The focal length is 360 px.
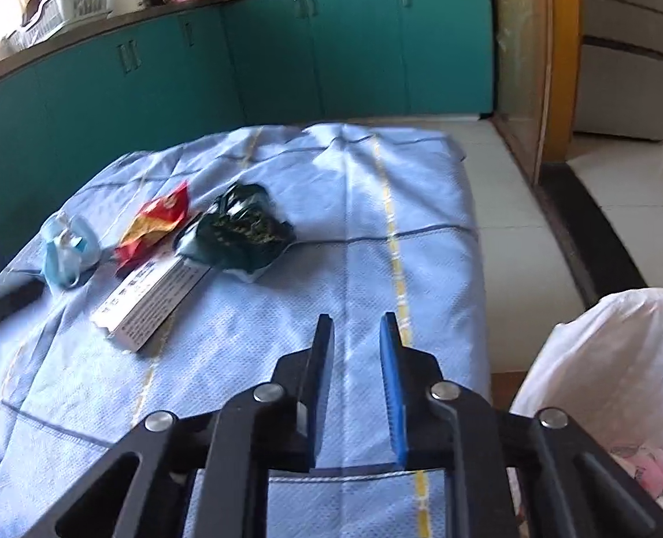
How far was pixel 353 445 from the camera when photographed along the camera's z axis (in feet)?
0.508

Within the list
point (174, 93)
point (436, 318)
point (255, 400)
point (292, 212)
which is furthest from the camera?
point (174, 93)

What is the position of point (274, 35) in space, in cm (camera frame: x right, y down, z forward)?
(-28.7, -108.5, 139.8)

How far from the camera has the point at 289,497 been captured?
0.139m

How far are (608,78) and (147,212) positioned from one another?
5.933 feet

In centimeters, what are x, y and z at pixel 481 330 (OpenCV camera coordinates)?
(8.6, 3.7, 19.2)

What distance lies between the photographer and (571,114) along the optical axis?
1017mm

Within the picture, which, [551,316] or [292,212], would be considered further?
[551,316]

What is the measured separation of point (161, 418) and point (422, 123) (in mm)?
1737

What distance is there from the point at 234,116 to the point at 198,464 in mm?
1796

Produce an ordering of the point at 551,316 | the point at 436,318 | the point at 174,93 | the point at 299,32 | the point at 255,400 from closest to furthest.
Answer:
1. the point at 255,400
2. the point at 436,318
3. the point at 551,316
4. the point at 174,93
5. the point at 299,32

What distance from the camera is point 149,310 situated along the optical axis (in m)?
0.221

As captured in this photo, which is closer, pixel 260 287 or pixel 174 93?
pixel 260 287

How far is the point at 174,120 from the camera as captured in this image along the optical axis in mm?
1155

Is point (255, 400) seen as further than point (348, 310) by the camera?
No

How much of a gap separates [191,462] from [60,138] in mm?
972

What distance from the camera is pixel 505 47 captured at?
116.4cm

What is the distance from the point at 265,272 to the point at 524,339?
0.684 meters

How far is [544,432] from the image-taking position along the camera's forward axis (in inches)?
2.43

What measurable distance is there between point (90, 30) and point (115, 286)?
92.7 cm

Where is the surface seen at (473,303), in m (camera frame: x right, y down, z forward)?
(0.086, 0.022, 0.205)

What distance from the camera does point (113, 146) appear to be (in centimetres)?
87.6

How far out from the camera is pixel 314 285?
237 millimetres
